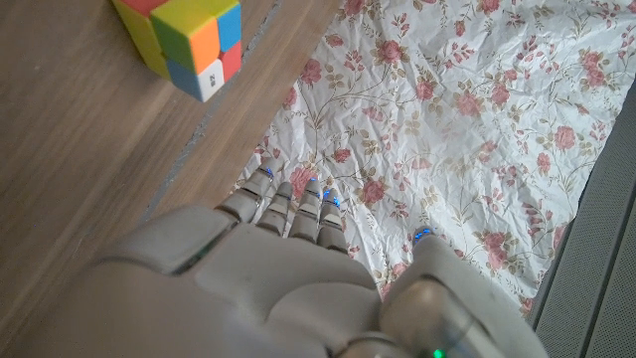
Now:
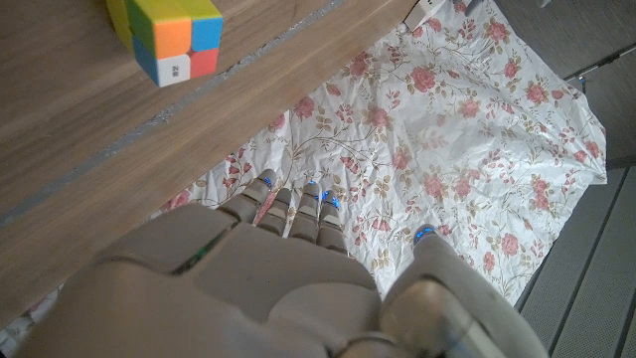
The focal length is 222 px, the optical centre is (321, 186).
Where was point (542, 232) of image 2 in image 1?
[600, 111]
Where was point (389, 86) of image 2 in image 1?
[392, 11]
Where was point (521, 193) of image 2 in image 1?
[568, 77]
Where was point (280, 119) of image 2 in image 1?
[292, 93]
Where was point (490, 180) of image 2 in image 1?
[529, 75]
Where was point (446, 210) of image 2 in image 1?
[486, 125]
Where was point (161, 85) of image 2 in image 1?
[204, 100]
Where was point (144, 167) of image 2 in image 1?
[196, 185]
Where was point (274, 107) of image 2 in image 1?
[284, 84]
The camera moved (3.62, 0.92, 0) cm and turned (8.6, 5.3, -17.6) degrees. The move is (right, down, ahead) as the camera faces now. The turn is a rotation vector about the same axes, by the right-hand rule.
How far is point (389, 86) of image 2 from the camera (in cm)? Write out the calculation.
In image 1: (392, 11)
Lens distortion: small, but non-square pixels can throw off triangulation
Depth by eye ≈ 65.0 cm
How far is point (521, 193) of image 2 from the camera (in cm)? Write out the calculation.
In image 1: (568, 77)
Lens distortion: small, but non-square pixels can throw off triangulation
Depth by eye ≈ 69.9 cm
